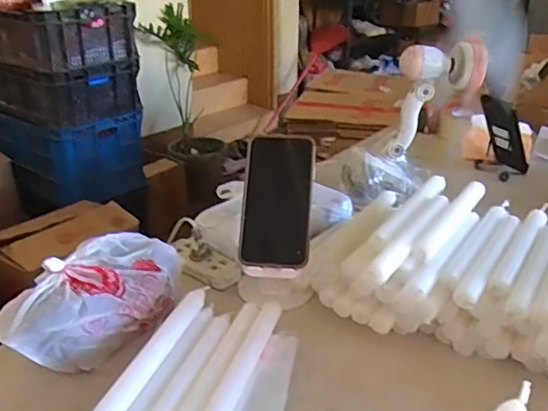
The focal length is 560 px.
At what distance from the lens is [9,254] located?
1464mm

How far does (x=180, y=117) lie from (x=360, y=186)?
76.86 inches

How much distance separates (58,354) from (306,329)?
257 millimetres

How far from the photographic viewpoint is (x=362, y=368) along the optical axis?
58.7 cm

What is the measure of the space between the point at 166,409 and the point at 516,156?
81.5 centimetres

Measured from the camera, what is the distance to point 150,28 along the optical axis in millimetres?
2519

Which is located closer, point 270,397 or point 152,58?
point 270,397

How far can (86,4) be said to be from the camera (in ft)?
5.71

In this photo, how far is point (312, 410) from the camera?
525 millimetres

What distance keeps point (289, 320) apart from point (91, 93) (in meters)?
1.40

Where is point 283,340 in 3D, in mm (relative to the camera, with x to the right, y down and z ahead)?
(10, 144, 598)

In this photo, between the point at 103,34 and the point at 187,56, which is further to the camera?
the point at 187,56

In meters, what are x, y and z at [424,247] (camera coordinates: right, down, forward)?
(0.160, 0.045, 0.594)

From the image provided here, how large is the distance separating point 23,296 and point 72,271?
56 millimetres

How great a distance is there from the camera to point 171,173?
2362 millimetres

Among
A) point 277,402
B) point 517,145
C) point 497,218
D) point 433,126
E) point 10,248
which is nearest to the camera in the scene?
point 277,402

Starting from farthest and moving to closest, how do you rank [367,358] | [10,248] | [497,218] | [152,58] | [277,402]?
[152,58]
[10,248]
[497,218]
[367,358]
[277,402]

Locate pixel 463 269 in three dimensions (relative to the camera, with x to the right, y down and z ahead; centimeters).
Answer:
(19.3, 6.6, 57.1)

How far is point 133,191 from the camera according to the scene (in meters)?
2.05

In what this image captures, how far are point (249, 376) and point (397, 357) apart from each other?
168 millimetres

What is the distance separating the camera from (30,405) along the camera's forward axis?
1.733 feet

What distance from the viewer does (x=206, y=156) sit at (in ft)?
8.93

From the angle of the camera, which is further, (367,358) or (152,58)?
(152,58)
